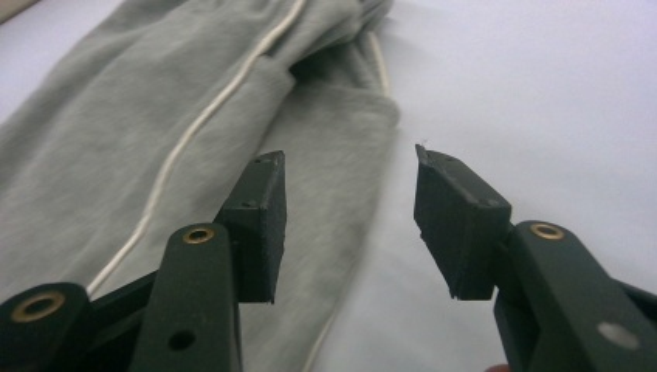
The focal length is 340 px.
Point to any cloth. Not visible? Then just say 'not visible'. x=155, y=123
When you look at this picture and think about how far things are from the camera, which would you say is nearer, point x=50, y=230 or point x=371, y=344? point x=371, y=344
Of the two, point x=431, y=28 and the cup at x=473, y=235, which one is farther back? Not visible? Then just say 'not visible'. not visible
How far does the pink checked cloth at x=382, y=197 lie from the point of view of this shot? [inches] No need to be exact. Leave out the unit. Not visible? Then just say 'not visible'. not visible
